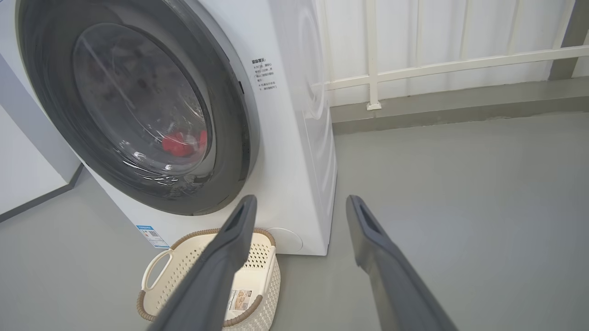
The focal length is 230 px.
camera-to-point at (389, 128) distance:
106.7 centimetres
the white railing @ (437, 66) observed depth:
97.1 centimetres
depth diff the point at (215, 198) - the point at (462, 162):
-34.2 centimetres
